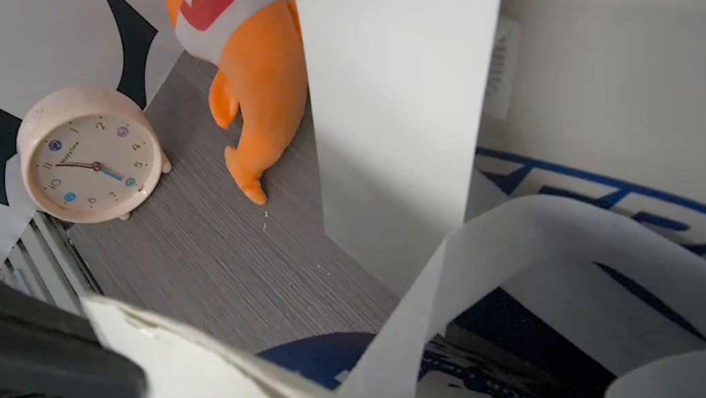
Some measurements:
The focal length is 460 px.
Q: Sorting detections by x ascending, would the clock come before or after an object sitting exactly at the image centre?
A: before
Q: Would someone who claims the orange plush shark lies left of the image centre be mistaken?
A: no
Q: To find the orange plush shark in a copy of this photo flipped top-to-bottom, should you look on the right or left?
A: left
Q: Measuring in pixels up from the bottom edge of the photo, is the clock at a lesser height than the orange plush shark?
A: yes
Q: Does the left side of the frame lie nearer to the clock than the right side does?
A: yes
